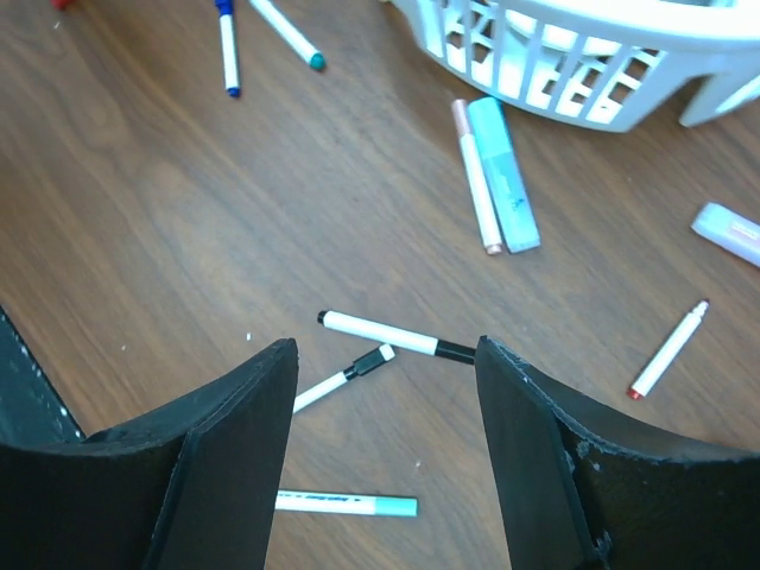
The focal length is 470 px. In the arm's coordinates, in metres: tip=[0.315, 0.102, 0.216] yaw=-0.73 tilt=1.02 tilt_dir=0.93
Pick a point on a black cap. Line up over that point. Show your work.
Black cap: pixel (368, 361)
Where the gripper would land: (424, 353)
Offset right in the picture ≈ -0.041 m
Offset up in the picture ≈ -0.006 m
Picture right, in the arm's axes = (cos(yaw), sin(yaw)) = (cos(-0.73), sin(-0.73)) = (0.745, -0.667)
Picture up, in the arm's axes = (-sin(yaw), cos(yaw)) = (0.667, 0.745)
Move = offset right * picture right + offset up * picture up = -0.041 * (0.745, -0.667) + (-0.006) * (0.667, 0.745) = (-0.035, 0.023) m
New position = tip + move = (0.315, 0.102) + (-0.035, 0.023) = (0.280, 0.125) m
Length of the move = sqrt((-0.035)^2 + 0.023^2) = 0.042 m
Lined up before moving (within 0.02 m)? 0.042 >= 0.02, so no
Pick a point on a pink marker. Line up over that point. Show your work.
Pink marker: pixel (477, 172)
Where the gripper would land: (424, 353)
Offset right in the picture ≈ 0.041 m
Offset up in the picture ≈ 0.134 m
Picture right, in the arm's axes = (cos(yaw), sin(yaw)) = (cos(-0.73), sin(-0.73)) = (0.745, -0.667)
Picture up, in the arm's axes = (-sin(yaw), cos(yaw)) = (0.667, 0.745)
Move = offset right * picture right + offset up * picture up = 0.041 * (0.745, -0.667) + 0.134 * (0.667, 0.745) = (0.120, 0.072) m
New position = tip + move = (0.315, 0.102) + (0.120, 0.072) = (0.435, 0.174) m
Length of the move = sqrt(0.120^2 + 0.072^2) = 0.140 m
Lined up before moving (within 0.02 m)? 0.140 >= 0.02, so no
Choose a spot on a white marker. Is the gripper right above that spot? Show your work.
White marker: pixel (380, 334)
Where the gripper would land: (424, 353)
Offset right in the picture ≈ -0.033 m
Offset up in the picture ≈ 0.014 m
Picture right, in the arm's axes = (cos(yaw), sin(yaw)) = (cos(-0.73), sin(-0.73)) = (0.745, -0.667)
Picture up, in the arm's axes = (-sin(yaw), cos(yaw)) = (0.667, 0.745)
Move = offset right * picture right + offset up * picture up = -0.033 * (0.745, -0.667) + 0.014 * (0.667, 0.745) = (-0.015, 0.032) m
New position = tip + move = (0.315, 0.102) + (-0.015, 0.032) = (0.300, 0.134) m
Length of the move = sqrt((-0.015)^2 + 0.032^2) = 0.035 m
Lined up (within 0.02 m)? 0.035 >= 0.02, so no
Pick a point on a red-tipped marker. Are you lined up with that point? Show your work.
Red-tipped marker: pixel (669, 350)
Where the gripper would land: (424, 353)
Offset right in the picture ≈ 0.170 m
Offset up in the picture ≈ 0.002 m
Picture right, in the arm's axes = (cos(yaw), sin(yaw)) = (cos(-0.73), sin(-0.73)) = (0.745, -0.667)
Picture up, in the arm's axes = (-sin(yaw), cos(yaw)) = (0.667, 0.745)
Move = offset right * picture right + offset up * picture up = 0.170 * (0.745, -0.667) + 0.002 * (0.667, 0.745) = (0.128, -0.112) m
New position = tip + move = (0.315, 0.102) + (0.128, -0.112) = (0.443, -0.010) m
Length of the move = sqrt(0.128^2 + (-0.112)^2) = 0.170 m
Lined up (within 0.02 m)? 0.170 >= 0.02, so no
